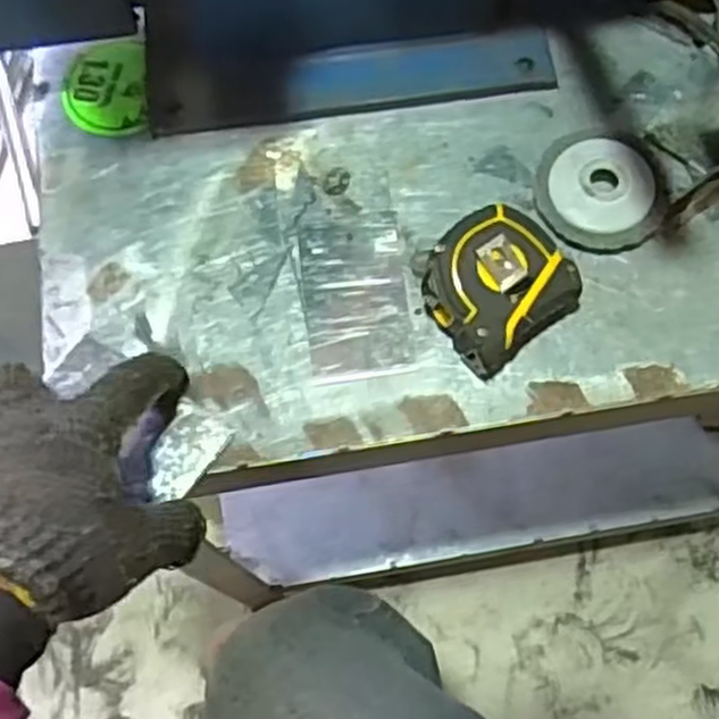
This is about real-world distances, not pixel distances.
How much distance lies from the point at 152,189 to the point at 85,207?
0.038 meters

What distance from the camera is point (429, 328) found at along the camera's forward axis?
0.478 m

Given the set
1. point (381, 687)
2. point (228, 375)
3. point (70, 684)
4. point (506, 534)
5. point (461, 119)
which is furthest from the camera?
point (70, 684)

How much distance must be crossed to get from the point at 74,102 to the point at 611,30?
1.069 ft

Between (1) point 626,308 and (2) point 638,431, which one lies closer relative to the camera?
(1) point 626,308

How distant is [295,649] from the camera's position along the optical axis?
17.62 inches

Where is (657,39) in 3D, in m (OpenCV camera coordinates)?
(0.186, -0.198, 0.537)

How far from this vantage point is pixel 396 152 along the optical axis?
525mm

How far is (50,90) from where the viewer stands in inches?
22.04

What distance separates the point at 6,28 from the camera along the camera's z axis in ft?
1.644

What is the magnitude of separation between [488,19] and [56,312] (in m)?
0.297

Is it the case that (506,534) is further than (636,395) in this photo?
Yes

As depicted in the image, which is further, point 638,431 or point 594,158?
point 638,431

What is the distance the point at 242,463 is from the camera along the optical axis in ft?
1.504

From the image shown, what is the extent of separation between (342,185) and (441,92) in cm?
8.3

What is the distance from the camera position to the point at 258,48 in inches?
20.04

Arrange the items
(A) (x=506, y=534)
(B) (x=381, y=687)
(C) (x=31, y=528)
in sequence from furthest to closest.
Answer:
1. (A) (x=506, y=534)
2. (B) (x=381, y=687)
3. (C) (x=31, y=528)

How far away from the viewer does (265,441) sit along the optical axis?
461 millimetres

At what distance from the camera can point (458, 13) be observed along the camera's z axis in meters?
0.520

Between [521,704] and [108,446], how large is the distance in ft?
2.128

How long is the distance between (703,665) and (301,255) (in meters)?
0.684

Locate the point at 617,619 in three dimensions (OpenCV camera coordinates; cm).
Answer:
(28.3, 28.6, 90.8)

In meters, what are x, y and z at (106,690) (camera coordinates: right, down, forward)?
(-0.263, 0.349, 0.934)
